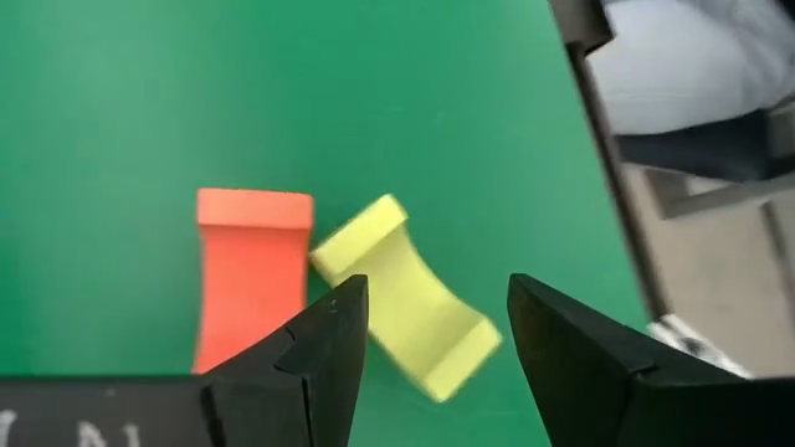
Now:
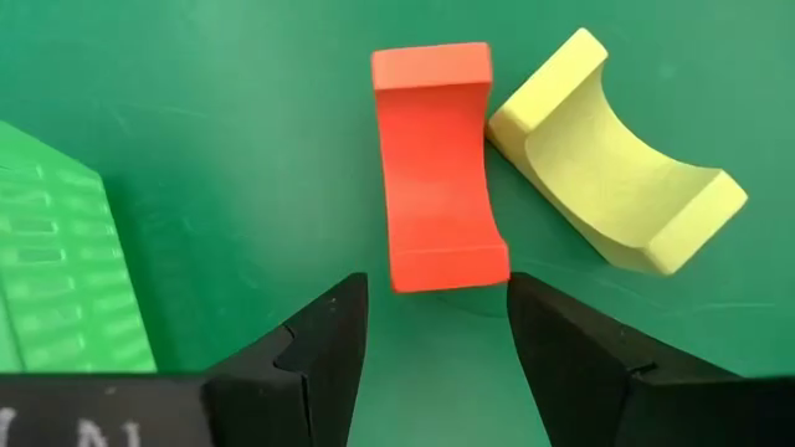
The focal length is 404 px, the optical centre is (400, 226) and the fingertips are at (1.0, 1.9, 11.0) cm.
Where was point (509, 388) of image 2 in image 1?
out of view
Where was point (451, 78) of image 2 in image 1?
[270, 222]
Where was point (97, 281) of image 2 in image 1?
out of view
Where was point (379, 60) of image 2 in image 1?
[205, 196]
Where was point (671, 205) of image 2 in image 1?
[449, 340]
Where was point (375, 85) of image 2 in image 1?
[201, 218]
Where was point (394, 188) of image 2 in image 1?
[210, 312]
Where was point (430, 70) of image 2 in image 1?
[253, 212]
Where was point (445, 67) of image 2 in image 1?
[266, 211]
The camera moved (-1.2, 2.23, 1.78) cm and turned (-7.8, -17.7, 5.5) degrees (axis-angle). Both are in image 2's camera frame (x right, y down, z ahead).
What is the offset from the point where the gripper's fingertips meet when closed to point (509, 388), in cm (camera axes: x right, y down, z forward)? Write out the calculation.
In image 1: out of view, so can't triangulate
Depth ≈ 13.0 cm
Right of the camera = (x − centre x) × depth / focal length = (509 − 400) × 13.0 / 404 = 3.5 cm
Down from the camera = (y − centre y) × depth / focal length = (388 − 226) × 13.0 / 404 = 5.2 cm
Offset = (right, down, depth) − fingertips = (3.5, 5.2, 13.0) − (1.0, 1.9, 11.0) = (2.5, 3.3, 2.0) cm
If I closed now, would that point be between the fingertips? no
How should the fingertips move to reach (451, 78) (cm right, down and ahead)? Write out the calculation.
In image 1: (270, 222)
Lens distortion: small
Corrected for the turn = (270, 222) rotated by (7.8, 17.7, -5.5) degrees = (396, 174)
Parallax in y = 174 − 78 = 96 px
Pixels from centre = 174 − 226 = -52 px
Depth = (focal length × move down − pixels from centre × move ahead) / parallax = (404 × 2.23 − (-52) × 1.78) / 96 = (900.92 − (-92.56)) / 96 = 993.48 / 96 = 10.3 cm
Right of the camera = (x − centre x) × depth / focal length = (451 − 400) × 10.3 / 404 = 1.3 cm
Down from the camera = (y − centre y) × depth / focal length = (78 − 226) × 10.3 / 404 = -3.8 cm
Offset = (right, down, depth) − fingertips = (1.3, -3.8, 10.3) − (1.0, 1.9, 11.0) = (0.3, -5.7, -0.7) cm
If I closed now, would that point be between the fingertips? no
